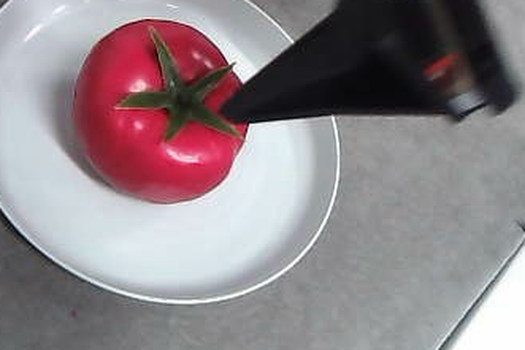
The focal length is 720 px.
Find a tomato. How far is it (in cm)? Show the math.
Location: (156, 81)
Endpoints: (145, 19), (171, 201)
Apparent size = sqrt((171 - 145)^2 + (201 - 19)^2) = 184 px
Real size: about 8.1 cm
Distance = focal length * real size / apparent size = 720 * 8.1 / 184 = 31.7 cm
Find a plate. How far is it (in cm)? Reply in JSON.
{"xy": [214, 247], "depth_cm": 36.4}
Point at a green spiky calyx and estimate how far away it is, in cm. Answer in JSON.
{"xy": [183, 98], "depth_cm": 31.6}
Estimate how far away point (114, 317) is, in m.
0.336
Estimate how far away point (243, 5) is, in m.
0.401
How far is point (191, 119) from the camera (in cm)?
31.8
